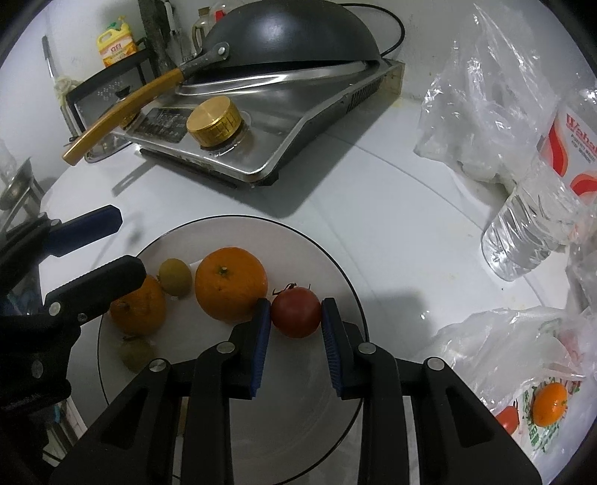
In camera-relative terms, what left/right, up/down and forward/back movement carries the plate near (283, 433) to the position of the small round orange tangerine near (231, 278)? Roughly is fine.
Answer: left 3 cm / up 9 cm / forward 2 cm
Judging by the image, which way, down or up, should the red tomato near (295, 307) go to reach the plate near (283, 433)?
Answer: down
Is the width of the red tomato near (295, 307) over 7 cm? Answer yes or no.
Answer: no
